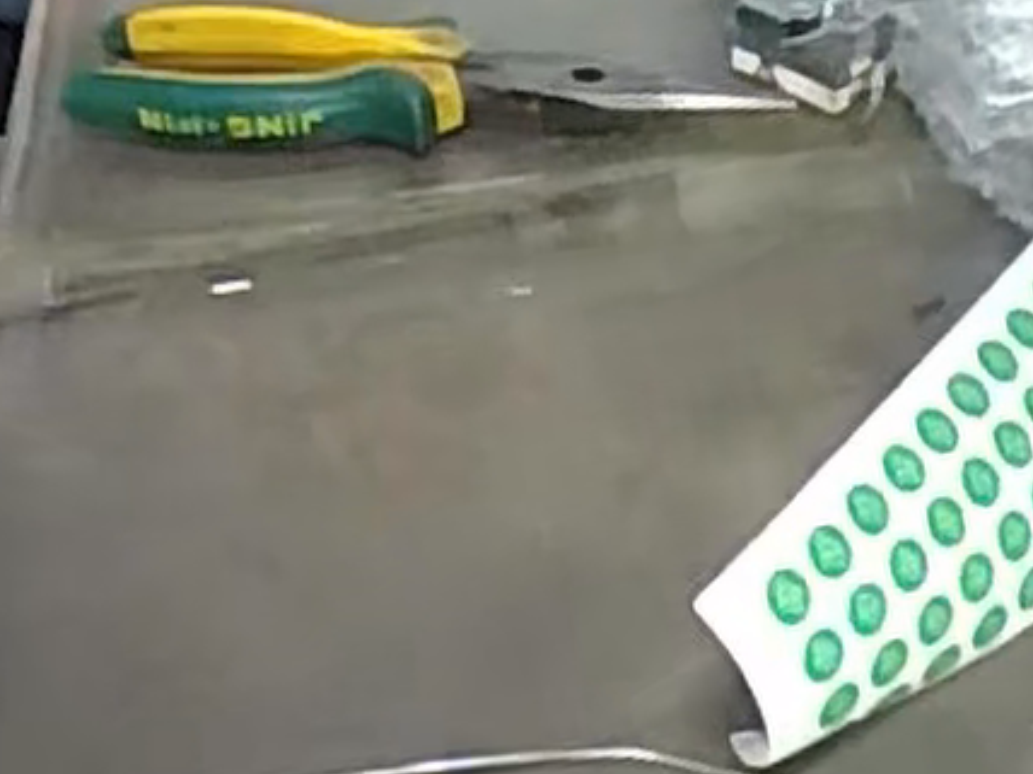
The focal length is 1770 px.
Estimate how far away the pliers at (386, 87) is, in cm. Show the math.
Edge pixels: (62, 92), (798, 106)
Actual span across the line of sight ≈ 20.9 cm
Span in pixels = √((798 − 62)² + (106 − 92)²) = 736 px
Depth = focal length × actual span / span in pixels = 1770 × 20.9 / 736 = 50.3 cm
